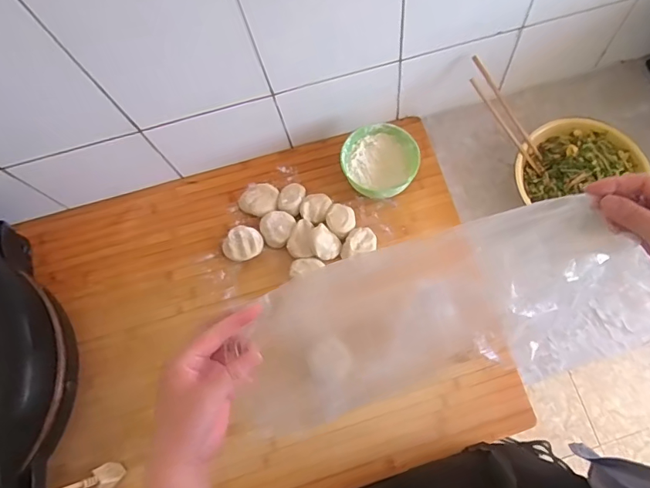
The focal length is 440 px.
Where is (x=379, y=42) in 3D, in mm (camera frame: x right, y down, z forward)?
(84, -300, 667)

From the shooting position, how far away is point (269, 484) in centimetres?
63.2

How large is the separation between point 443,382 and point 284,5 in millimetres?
585

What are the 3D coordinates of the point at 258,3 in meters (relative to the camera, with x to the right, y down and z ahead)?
(-0.085, -0.320, 0.618)

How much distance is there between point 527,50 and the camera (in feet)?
2.566

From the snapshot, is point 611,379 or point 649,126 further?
point 611,379

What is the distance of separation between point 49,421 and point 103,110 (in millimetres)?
426

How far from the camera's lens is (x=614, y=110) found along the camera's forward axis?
79.1 cm

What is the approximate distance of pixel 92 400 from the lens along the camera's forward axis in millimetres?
699

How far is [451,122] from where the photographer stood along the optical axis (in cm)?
81.6

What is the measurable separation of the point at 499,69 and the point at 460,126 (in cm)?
11.5

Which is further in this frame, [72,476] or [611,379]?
[611,379]

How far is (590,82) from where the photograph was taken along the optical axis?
81.9 cm

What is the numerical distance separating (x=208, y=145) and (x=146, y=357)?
0.361m

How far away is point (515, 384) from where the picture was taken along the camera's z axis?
63.5 centimetres

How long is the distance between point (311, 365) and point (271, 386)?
0.066 meters

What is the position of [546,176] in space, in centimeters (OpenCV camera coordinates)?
(37.7, -11.4, 71.4)

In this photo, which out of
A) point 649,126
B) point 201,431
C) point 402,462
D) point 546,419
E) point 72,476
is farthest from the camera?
point 546,419

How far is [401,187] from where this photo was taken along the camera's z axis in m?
0.711

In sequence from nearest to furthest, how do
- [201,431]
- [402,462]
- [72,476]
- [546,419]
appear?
[201,431] → [402,462] → [72,476] → [546,419]

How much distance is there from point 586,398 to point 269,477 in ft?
3.719

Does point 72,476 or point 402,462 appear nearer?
point 402,462

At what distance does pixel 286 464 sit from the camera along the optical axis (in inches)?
25.27
